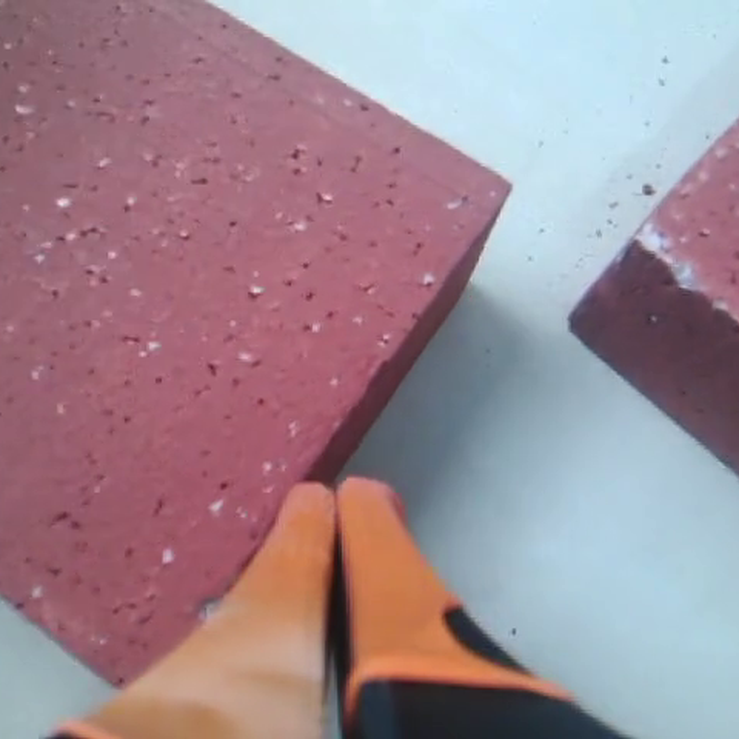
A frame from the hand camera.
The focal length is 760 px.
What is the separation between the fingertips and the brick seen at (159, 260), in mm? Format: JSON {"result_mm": 61}
